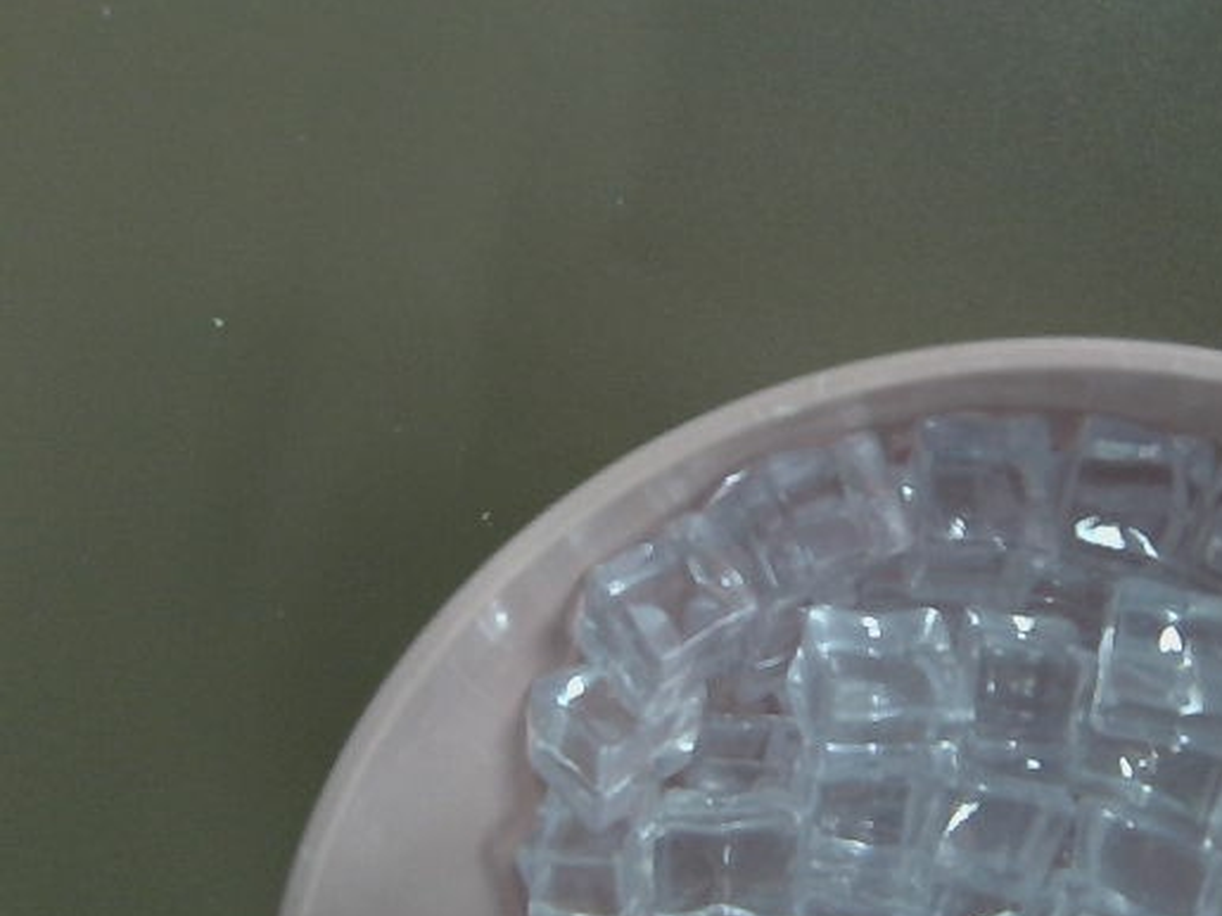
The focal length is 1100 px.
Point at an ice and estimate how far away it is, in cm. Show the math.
Position in the image: (1189, 663)
Opposite edges: (1180, 743), (1206, 593)
Apparent span = sqrt((1206 - 1180)^2 + (743 - 593)^2) = 152 px
True span ≈ 2.4 cm
Depth = focal length * true span / apparent span = 1100 * 2.4 / 152 = 17.4 cm
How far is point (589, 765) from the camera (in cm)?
18.4
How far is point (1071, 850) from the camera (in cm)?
17.9
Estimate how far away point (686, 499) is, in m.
0.168
